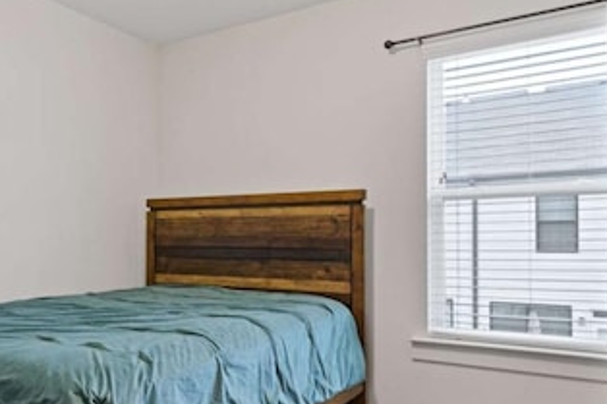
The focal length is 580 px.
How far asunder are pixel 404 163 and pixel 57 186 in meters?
1.83

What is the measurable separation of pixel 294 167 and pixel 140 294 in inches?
43.8

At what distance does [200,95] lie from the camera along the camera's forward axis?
366 centimetres

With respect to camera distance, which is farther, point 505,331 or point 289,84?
point 289,84

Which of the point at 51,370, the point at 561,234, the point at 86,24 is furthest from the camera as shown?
the point at 86,24

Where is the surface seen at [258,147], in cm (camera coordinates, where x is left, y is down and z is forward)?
(28, -31, 343)

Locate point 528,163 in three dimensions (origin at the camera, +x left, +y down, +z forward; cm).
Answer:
(-97, -16, 284)

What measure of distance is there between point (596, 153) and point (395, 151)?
0.84 m

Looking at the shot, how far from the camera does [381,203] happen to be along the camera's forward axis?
10.1 ft

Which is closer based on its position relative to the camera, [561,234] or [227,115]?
[561,234]

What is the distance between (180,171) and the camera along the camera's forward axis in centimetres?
369

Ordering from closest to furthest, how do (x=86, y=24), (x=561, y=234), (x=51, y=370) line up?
(x=51, y=370)
(x=561, y=234)
(x=86, y=24)

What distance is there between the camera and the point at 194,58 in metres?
3.70

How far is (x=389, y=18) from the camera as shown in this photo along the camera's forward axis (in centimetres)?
314

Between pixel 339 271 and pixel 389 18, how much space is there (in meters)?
1.31

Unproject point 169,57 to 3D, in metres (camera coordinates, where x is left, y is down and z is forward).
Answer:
(0.90, -0.96, 3.81)

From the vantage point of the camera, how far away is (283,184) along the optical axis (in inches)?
131

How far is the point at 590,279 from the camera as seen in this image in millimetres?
2681

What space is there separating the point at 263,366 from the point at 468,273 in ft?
4.41

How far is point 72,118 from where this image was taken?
3.13m

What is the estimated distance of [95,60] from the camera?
332cm

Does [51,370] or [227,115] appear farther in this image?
[227,115]

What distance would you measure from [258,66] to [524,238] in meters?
1.70
